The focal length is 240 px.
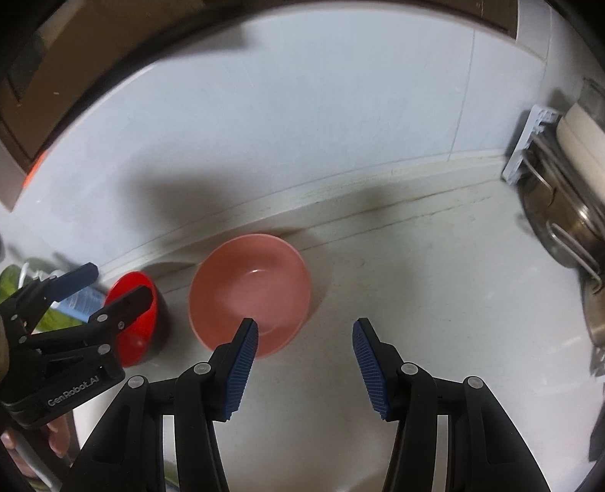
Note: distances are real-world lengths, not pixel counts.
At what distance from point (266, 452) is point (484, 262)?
33.1 cm

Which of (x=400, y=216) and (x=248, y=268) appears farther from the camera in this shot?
(x=400, y=216)

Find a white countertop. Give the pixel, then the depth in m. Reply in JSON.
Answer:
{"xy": [377, 303], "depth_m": 0.233}

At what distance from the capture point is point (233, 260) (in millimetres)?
246

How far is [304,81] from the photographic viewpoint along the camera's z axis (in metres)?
0.156

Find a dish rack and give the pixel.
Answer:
(562, 211)

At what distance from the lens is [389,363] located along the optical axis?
0.076 m

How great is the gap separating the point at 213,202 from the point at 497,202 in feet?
1.306

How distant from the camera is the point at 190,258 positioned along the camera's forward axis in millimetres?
288

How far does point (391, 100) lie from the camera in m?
0.181

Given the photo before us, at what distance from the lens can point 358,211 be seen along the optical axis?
0.290 m

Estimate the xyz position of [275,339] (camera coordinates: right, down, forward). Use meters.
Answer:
(-0.025, 0.087, 0.208)

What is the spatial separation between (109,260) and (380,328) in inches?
14.47

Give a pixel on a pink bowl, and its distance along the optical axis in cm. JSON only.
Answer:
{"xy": [250, 291], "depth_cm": 24.9}

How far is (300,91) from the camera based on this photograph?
0.164 metres

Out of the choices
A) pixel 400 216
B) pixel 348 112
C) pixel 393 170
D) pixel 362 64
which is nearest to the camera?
pixel 362 64

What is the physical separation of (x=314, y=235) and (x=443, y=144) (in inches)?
8.03

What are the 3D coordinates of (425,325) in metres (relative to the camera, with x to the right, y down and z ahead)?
(0.127, 0.081, 0.210)

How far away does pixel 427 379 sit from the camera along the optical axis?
0.063 meters
